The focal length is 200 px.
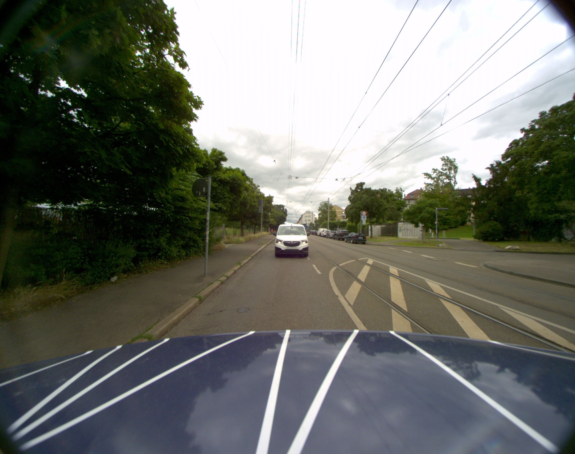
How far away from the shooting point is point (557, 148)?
53.3 ft

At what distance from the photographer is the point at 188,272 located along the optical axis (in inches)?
273

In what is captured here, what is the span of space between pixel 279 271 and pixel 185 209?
3.96 metres

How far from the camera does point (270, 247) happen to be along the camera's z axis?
1723 cm

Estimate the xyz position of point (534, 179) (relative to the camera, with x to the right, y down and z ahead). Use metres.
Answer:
(21.61, -4.41, 17.73)

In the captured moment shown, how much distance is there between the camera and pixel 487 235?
73.0 ft

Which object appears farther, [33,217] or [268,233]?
[268,233]

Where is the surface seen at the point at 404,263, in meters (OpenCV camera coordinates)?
(5.84, 1.71, 10.18)

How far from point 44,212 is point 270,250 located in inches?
456

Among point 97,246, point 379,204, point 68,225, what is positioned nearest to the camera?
point 68,225

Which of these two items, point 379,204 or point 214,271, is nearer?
point 214,271

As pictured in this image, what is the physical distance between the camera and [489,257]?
41.3ft

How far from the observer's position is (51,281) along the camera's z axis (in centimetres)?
386

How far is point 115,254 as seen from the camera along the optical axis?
495cm

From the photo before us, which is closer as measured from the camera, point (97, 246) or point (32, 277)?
point (32, 277)

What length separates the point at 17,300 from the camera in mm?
3214

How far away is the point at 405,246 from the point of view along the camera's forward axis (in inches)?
791

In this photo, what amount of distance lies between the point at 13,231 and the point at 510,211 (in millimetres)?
36354

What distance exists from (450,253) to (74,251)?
1968cm

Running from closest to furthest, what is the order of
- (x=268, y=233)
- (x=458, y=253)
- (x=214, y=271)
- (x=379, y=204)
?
(x=214, y=271)
(x=458, y=253)
(x=379, y=204)
(x=268, y=233)

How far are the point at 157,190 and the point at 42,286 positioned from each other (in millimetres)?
2706

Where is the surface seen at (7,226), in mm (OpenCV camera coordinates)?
(-4574, -53, 3282)

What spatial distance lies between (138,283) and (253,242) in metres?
15.9
